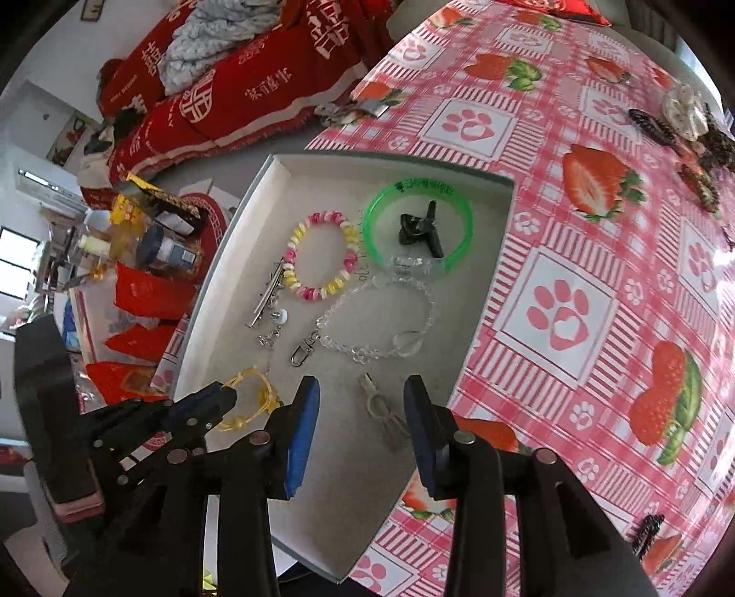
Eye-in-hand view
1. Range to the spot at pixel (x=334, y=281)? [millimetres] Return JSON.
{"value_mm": 198}
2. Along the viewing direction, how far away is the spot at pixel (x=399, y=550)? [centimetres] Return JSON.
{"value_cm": 15}
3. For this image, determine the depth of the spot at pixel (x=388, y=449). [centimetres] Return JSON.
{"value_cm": 17}
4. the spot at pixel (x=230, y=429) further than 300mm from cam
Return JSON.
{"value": false}
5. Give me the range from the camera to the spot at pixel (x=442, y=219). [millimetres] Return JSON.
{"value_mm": 180}
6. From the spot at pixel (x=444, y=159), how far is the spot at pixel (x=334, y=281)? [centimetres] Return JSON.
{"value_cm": 14}
